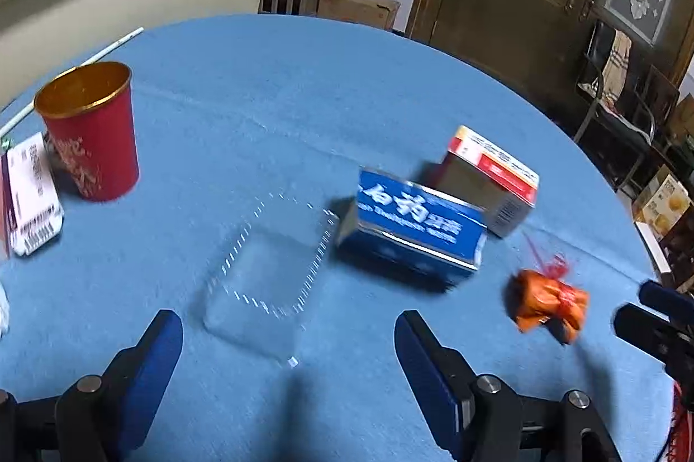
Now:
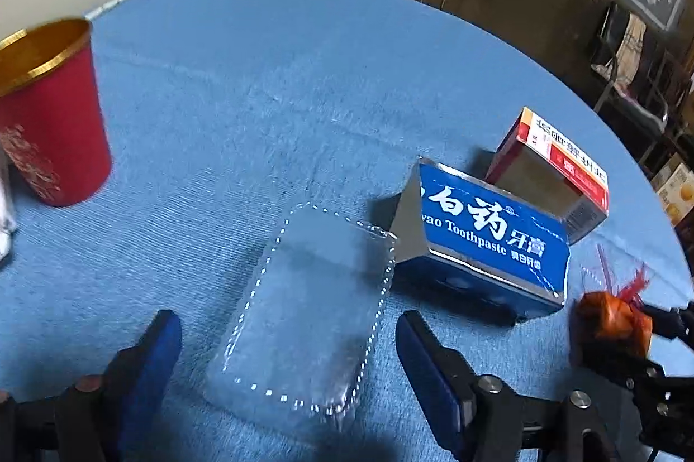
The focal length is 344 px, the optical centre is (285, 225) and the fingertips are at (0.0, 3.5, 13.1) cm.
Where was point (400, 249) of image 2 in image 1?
[345, 228]
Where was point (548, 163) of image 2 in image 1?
[475, 167]
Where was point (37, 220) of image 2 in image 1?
[79, 211]
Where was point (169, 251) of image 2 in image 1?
[179, 233]
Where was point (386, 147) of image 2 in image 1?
[349, 161]
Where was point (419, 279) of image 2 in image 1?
[359, 251]
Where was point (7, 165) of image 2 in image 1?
[53, 169]
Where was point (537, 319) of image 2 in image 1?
[461, 285]
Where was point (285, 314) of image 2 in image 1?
[259, 274]
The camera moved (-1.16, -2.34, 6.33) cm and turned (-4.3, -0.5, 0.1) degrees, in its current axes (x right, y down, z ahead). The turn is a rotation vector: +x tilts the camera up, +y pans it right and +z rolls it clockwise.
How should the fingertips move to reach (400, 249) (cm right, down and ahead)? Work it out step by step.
Same point in image 1: (345, 228)
Lens distortion: too large to triangulate
Depth ≈ 14.1 cm
Right of the camera ≈ 5.0 cm
Down from the camera ≈ 1.0 cm
From the fingertips = (right, down, depth) - fingertips = (5.0, 1.0, 14.1) - (0.0, 3.5, 13.1) = (5.0, -2.5, 1.0) cm
Between the fingers? no
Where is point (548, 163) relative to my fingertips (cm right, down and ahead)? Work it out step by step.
Same point in image 1: (475, 167)
Lens distortion: too large to triangulate
Depth ≈ 15.5 cm
Right of the camera ≈ 15.5 cm
Down from the camera ≈ -3.6 cm
From the fingertips = (right, down, depth) - fingertips = (15.5, -3.6, 15.5) - (0.0, 3.5, 13.1) = (15.5, -7.1, 2.4) cm
Between the fingers? no
